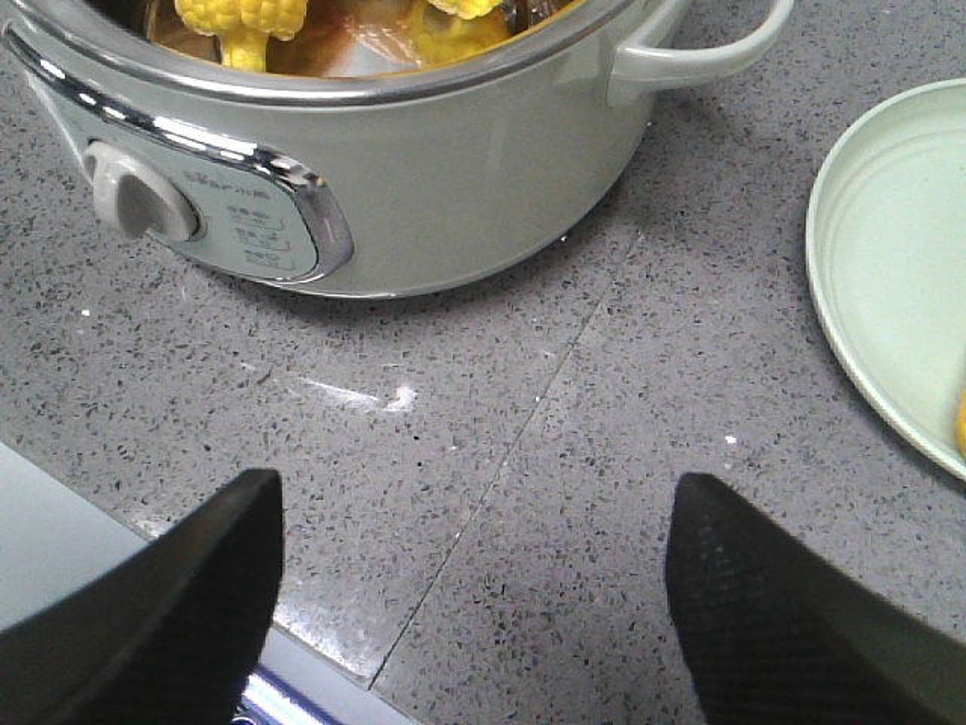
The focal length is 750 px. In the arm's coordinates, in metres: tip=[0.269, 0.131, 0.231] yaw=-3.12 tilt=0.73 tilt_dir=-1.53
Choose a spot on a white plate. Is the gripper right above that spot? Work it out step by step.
White plate: at (886, 207)
Spot straight below the gripper: (485, 582)
Offset right in the picture ≈ 0.180 m
Offset up in the picture ≈ 0.164 m
Picture right, in the arm's axes = (cos(yaw), sin(yaw)) = (cos(-3.12), sin(-3.12)) = (-1.000, -0.022)
Picture up, in the arm's axes = (-sin(yaw), cos(yaw)) = (0.022, -1.000)
Move = offset right · picture right + offset up · picture up = 0.180 · (-1.000, -0.022) + 0.164 · (0.022, -1.000) = (-0.176, -0.168) m
Goal = tip + move = (0.269, 0.131) + (-0.176, -0.168) = (0.093, -0.037) m
Distance to move = √((-0.176)² + (-0.168)²) = 0.243 m
Lined up (within 0.02 m)? 0.243 ≥ 0.02, so no
